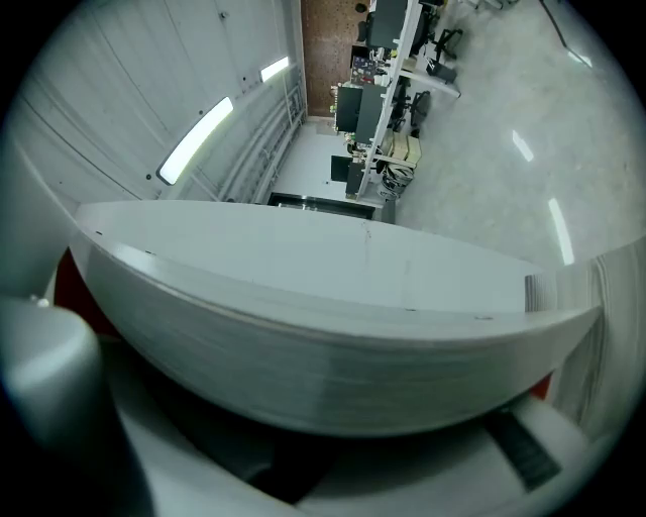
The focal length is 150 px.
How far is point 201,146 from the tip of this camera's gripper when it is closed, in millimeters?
2207

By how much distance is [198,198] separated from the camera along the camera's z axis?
5.585 ft

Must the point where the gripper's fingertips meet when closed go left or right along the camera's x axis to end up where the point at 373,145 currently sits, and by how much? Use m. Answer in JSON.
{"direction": "right", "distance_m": 0.695}

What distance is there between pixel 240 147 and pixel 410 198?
3.076m

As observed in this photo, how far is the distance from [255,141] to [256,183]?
2.828 feet

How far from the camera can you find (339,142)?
142.07 inches

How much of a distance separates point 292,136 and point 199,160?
314.8 centimetres

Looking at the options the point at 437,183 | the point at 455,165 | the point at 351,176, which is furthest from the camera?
the point at 351,176

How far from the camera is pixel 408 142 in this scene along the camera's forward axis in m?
1.909

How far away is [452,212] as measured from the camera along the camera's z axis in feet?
4.004

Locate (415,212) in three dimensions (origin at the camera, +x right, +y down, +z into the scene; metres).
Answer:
(1.310, -0.631, 2.002)

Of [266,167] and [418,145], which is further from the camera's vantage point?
[266,167]

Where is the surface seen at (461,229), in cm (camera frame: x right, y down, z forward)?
(121.3, -23.2, 108.6)

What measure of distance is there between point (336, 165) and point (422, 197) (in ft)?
5.314

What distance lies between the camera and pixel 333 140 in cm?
363.0

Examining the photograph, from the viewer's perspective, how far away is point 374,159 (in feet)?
7.426

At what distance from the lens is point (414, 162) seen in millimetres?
2006

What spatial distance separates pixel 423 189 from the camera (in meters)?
1.813

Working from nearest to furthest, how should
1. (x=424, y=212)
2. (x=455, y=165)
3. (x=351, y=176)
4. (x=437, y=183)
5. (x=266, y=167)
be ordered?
(x=455, y=165) < (x=437, y=183) < (x=424, y=212) < (x=351, y=176) < (x=266, y=167)

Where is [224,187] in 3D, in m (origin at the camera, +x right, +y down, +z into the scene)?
(-1.627, -1.100, 2.070)

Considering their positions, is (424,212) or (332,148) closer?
(424,212)

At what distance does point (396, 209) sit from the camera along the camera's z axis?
272.5cm

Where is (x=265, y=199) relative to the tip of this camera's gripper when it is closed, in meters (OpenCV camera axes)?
(-1.346, -1.327, 3.100)

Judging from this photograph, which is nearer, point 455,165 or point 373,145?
point 455,165

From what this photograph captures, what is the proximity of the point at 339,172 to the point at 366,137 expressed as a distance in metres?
0.967

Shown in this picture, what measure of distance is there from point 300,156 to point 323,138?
0.897 m
